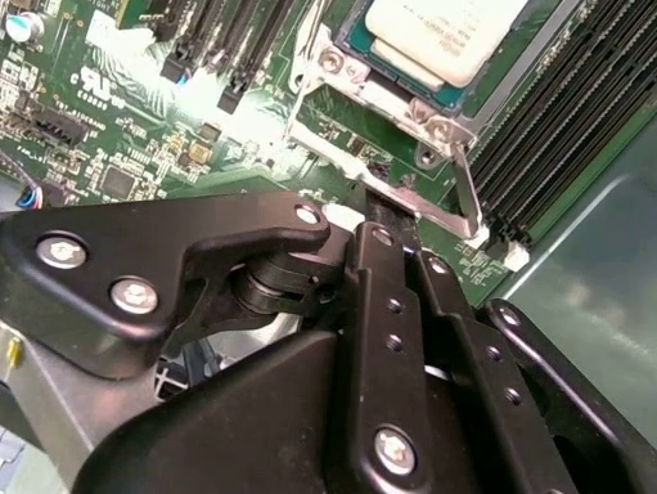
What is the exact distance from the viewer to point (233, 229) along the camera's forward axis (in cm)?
9.7

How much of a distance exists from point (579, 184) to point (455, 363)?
0.138 meters

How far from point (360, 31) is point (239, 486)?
0.151m

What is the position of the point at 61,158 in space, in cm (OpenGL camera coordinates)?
(-10.6, 3.5, -20.2)

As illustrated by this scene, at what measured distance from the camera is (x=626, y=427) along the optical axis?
9.7 cm

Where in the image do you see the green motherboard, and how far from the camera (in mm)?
[121,100], 190 mm

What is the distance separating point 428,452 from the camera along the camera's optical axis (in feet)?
0.215

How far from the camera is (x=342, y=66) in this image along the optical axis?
0.175m

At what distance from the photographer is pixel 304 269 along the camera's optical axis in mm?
114

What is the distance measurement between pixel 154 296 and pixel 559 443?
0.084 meters

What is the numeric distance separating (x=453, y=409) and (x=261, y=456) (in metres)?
0.039

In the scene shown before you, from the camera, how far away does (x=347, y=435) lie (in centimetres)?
6.3

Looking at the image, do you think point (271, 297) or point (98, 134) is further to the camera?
point (98, 134)

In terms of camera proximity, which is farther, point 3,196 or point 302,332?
point 3,196

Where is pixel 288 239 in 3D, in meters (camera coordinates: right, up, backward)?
(-0.008, 0.001, -0.106)

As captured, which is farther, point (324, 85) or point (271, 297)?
point (324, 85)

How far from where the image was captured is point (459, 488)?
7.1 cm

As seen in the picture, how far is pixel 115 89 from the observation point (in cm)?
18.8
